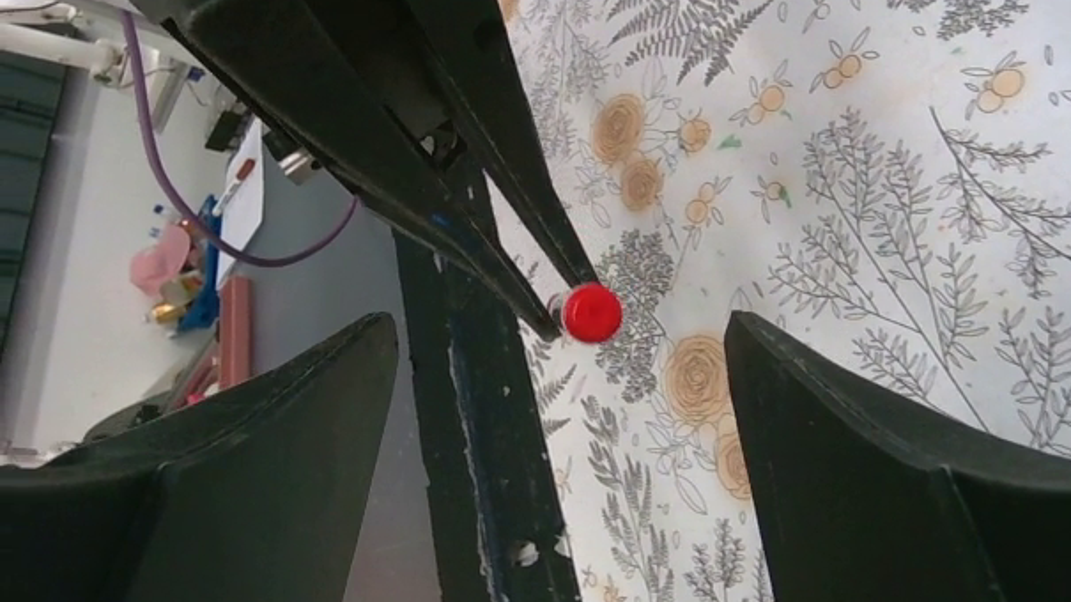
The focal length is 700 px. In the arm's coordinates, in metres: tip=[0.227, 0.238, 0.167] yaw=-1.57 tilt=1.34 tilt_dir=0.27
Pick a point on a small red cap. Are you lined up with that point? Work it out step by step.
Small red cap: at (592, 308)
Going straight down, the gripper lands at: (885, 389)
Error right in the image: about 0.025 m (measured parallel to the ground, though from here the point appears left of the landing spot)
Error up in the image: about -0.004 m
Image right, in the arm's axes = (cos(yaw), sin(yaw)) = (cos(-1.57), sin(-1.57)) = (0.001, -1.000)
Image up, in the arm's axes = (-sin(yaw), cos(yaw)) = (1.000, 0.001)
Move = error right * image right + error up * image up = 0.025 * (0.001, -1.000) + (-0.004) * (1.000, 0.001) = (-0.004, -0.025) m
Goal = tip + move = (0.227, 0.238) + (-0.004, -0.025) = (0.223, 0.213) m
Length of the move = sqrt((-0.004)^2 + (-0.025)^2) = 0.025 m
Lined up (within 0.02 m)? 0.025 >= 0.02, so no
